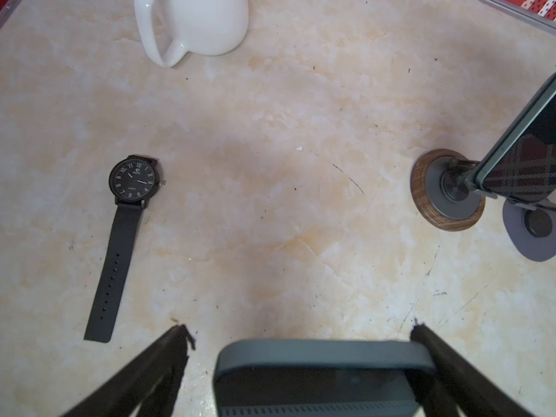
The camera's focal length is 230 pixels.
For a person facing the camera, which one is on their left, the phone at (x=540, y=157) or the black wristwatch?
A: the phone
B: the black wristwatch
A: the phone
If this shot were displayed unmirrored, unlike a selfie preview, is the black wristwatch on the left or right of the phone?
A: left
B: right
A: left
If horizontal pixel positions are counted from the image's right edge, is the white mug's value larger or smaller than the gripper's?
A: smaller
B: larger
B: larger
